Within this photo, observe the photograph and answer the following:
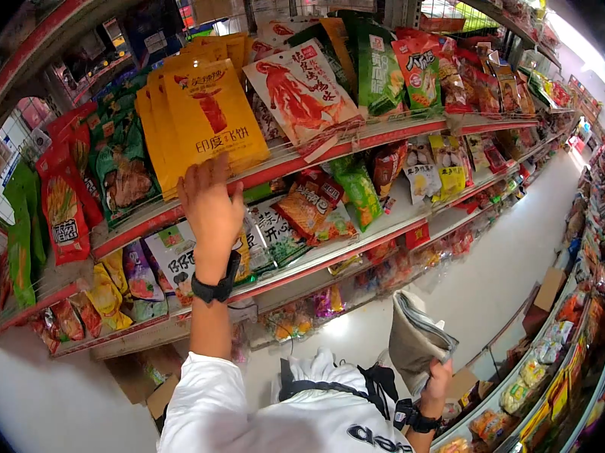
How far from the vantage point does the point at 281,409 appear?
24.9 cm

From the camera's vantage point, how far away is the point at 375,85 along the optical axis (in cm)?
38.6

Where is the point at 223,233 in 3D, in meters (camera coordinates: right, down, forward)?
(-0.103, 0.009, 0.293)

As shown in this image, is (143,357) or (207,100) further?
(143,357)

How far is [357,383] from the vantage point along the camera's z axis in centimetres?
41.3

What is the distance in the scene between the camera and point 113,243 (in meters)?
0.328

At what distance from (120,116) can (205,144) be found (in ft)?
0.819

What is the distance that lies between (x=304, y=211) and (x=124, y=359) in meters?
1.443

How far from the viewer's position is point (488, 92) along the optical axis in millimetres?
495

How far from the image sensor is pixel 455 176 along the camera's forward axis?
0.684 meters

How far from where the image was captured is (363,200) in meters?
0.618

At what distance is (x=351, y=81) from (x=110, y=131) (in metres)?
0.542

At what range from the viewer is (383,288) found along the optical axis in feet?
3.978

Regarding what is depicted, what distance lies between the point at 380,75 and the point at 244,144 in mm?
300

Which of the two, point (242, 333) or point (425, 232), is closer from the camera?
point (425, 232)

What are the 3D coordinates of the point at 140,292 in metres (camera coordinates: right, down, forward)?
(-0.452, 0.183, 0.520)

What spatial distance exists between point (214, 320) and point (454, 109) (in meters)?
0.782

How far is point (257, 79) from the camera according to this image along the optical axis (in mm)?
358

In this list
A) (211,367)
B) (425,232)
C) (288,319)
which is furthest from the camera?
(288,319)

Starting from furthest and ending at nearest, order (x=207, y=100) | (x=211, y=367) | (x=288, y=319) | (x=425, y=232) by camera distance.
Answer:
1. (x=288, y=319)
2. (x=425, y=232)
3. (x=207, y=100)
4. (x=211, y=367)

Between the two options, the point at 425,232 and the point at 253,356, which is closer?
the point at 425,232

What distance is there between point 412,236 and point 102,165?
1.060 meters

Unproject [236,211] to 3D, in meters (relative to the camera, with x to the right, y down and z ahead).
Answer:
(-0.091, -0.022, 0.316)
